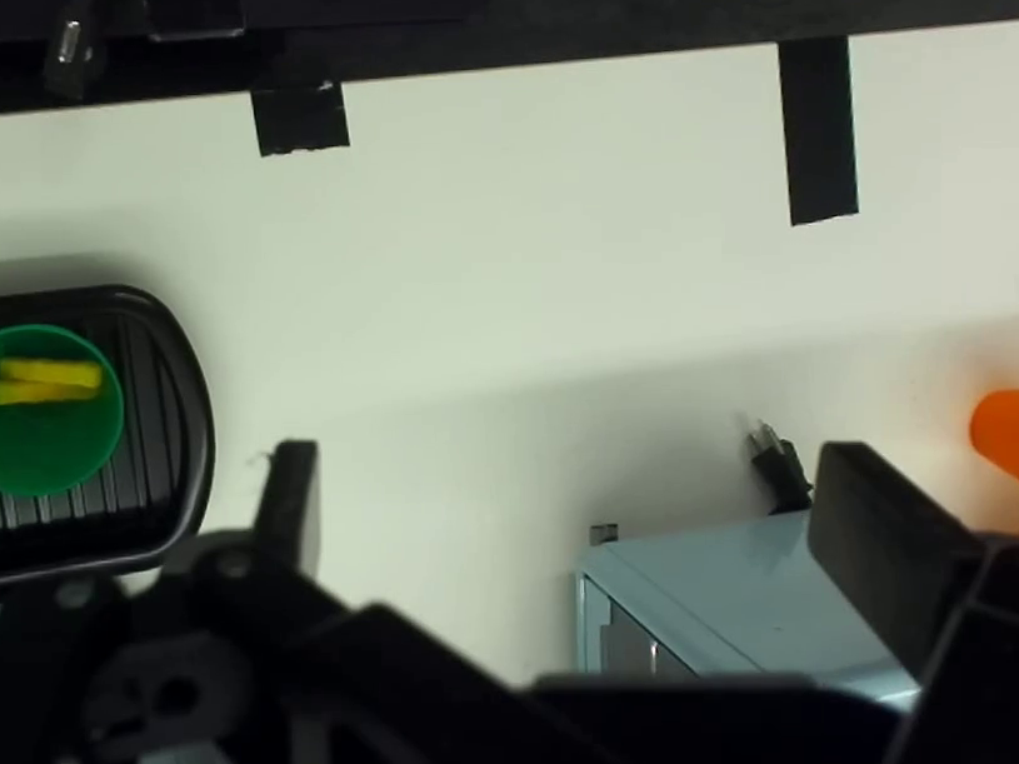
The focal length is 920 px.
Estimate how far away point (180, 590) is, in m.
0.11
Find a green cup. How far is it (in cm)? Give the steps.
Position in the image: (28, 448)
Opposite edges: (30, 325), (30, 494)
Apparent span = 494 − 325 = 169 px
True span ≈ 8.4 cm
Depth = focal length × true span ÷ apparent span = 920 × 8.4 ÷ 169 = 45.7 cm
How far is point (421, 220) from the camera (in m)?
0.52
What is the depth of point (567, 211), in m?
0.54
